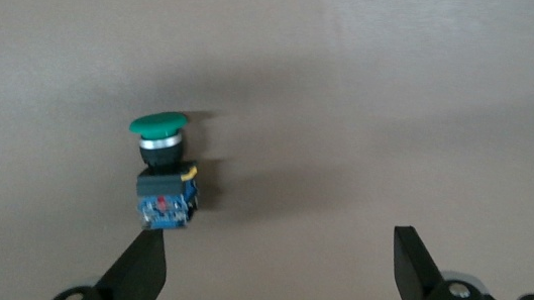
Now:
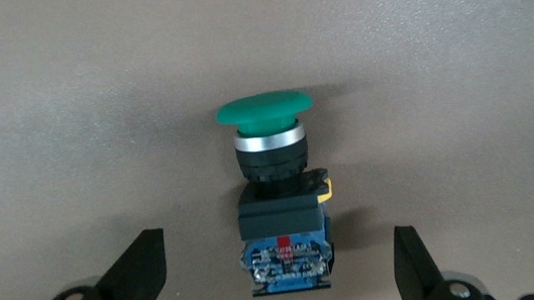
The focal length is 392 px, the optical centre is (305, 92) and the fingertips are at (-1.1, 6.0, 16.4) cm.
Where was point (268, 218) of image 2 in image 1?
[153, 186]
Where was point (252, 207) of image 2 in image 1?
[145, 179]
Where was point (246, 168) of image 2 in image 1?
[144, 156]
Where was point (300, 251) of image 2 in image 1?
[169, 206]
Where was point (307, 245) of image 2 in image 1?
[173, 203]
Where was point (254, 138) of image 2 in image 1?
[150, 141]
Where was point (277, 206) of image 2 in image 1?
[159, 179]
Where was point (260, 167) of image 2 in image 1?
[151, 157]
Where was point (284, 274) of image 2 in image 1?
[160, 218]
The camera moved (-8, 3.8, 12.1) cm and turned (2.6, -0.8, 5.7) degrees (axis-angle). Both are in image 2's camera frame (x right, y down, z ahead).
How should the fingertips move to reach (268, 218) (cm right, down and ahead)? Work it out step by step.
Match in image 1: (153, 186)
Lens distortion: small
Corrected for the turn = (153, 186) rotated by (-2.6, 0.8, -5.7) degrees = (168, 219)
Disparity in x = 168 - 268 = -100 px
Pixels from centre = 168 - 305 = -137 px
Depth = (focal length * move right - pixels from centre * move ahead) / disparity = (392 * (-8) - (-137) * 12.1) / (-100) = (-3136 - (-1657.7)) / (-100) = -1478.3 / (-100) = 14.8 cm
Right of the camera = (x - centre x) * depth / focal length = (268 - 305) * 14.8 / 392 = -1.4 cm
Down from the camera = (y - centre y) * depth / focal length = (218 - 92) * 14.8 / 392 = 4.8 cm
From the fingertips = (right, down, depth) - fingertips = (-1.4, 4.8, 14.8) - (-1.1, 6.0, 16.4) = (-0.3, -1.2, -1.6) cm
Between the fingers? maybe
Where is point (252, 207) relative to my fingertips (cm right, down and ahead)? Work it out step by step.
Match in image 1: (145, 179)
Lens distortion: small
Corrected for the turn = (145, 179) rotated by (-2.6, 0.8, -5.7) degrees = (160, 213)
Disparity in x = 160 - 252 = -92 px
Pixels from centre = 160 - 305 = -145 px
Depth = (focal length * move right - pixels from centre * move ahead) / disparity = (392 * (-8) - (-145) * 12.1) / (-92) = (-3136 - (-1754.5)) / (-92) = -1381.5 / (-92) = 15.0 cm
Right of the camera = (x - centre x) * depth / focal length = (252 - 305) * 15.0 / 392 = -2.0 cm
Down from the camera = (y - centre y) * depth / focal length = (207 - 92) * 15.0 / 392 = 4.4 cm
From the fingertips = (right, down, depth) - fingertips = (-2.0, 4.4, 15.0) - (-1.1, 6.0, 16.4) = (-0.9, -1.6, -1.4) cm
Between the fingers? maybe
